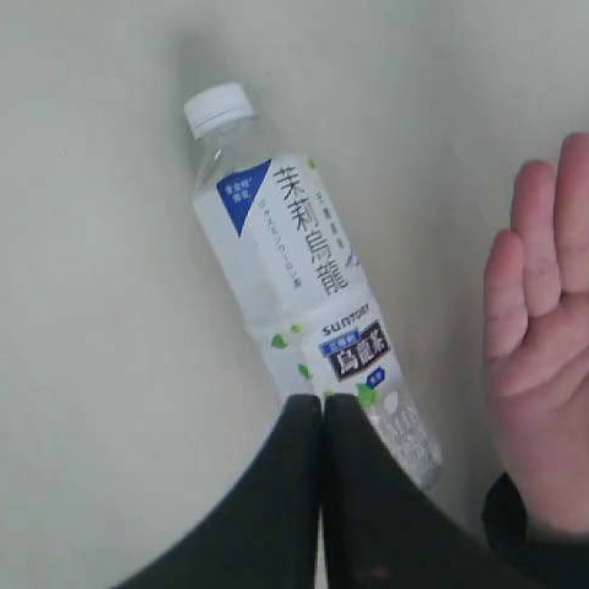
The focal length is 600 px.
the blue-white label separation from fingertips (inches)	5.9
